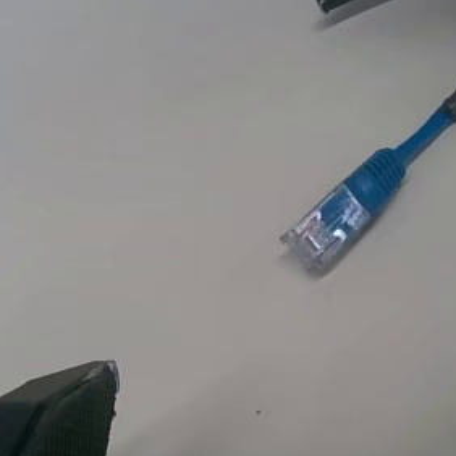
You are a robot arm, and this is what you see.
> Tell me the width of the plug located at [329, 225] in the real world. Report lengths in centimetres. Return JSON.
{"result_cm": 1.2}
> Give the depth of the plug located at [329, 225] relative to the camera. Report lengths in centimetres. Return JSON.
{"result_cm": 15.6}
